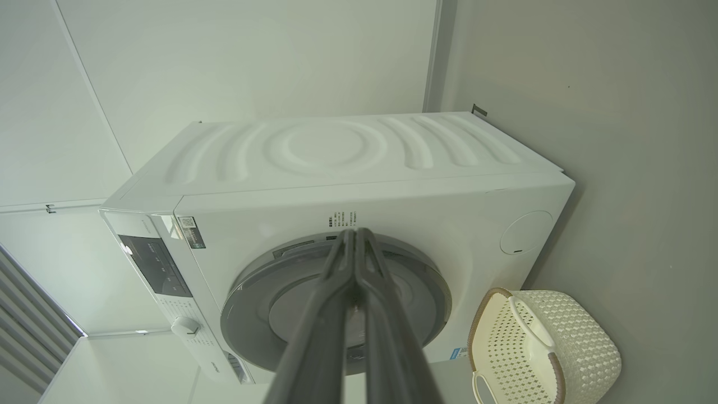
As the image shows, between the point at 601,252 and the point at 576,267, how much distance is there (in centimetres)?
6.5

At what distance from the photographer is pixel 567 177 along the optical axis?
49.4 cm

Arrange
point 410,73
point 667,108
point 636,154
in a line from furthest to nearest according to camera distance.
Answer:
1. point 410,73
2. point 636,154
3. point 667,108

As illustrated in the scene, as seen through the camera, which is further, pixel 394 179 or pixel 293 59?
pixel 293 59

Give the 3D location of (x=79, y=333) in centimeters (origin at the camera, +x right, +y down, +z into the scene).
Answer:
(-133.9, 64.3, 127.0)

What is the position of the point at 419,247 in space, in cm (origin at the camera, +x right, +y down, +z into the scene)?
(11.2, 8.6, 50.7)

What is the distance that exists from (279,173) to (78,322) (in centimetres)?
156.4

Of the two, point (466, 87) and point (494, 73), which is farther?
point (466, 87)

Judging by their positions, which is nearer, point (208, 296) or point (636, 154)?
point (636, 154)

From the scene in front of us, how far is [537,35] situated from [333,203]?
1.861ft

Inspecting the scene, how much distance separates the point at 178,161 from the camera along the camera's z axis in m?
0.510

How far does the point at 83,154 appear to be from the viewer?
919mm

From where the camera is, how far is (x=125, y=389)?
111.0 cm

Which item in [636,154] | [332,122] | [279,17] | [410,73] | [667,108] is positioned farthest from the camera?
[410,73]

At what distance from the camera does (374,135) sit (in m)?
0.630

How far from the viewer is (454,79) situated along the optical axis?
960mm

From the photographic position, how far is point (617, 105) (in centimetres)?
41.9

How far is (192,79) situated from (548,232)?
3.439 feet

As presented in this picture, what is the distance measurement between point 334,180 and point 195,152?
0.959 feet

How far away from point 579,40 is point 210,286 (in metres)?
0.790

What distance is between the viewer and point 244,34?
819 mm

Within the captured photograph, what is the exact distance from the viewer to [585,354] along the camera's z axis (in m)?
0.418

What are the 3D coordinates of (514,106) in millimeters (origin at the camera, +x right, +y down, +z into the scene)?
(377, -225, 661)
